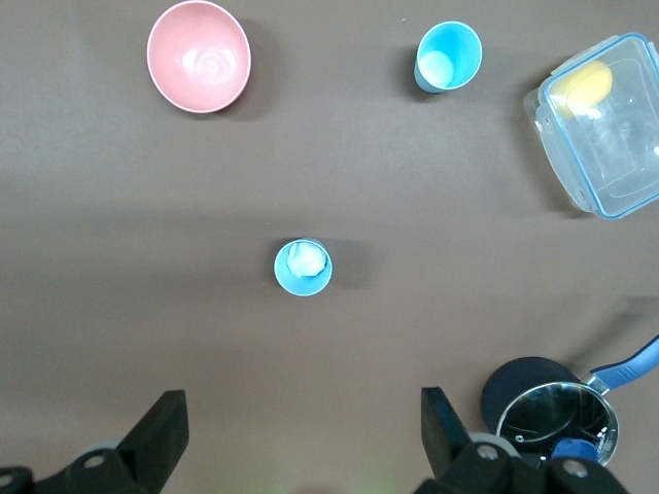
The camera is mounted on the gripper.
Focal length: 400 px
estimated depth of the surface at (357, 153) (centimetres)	57.5
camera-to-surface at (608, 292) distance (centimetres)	60.3
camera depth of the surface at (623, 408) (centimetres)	64.0
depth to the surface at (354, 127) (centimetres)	56.8
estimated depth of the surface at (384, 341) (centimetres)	63.2
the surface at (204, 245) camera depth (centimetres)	61.2
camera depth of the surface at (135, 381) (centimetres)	66.4
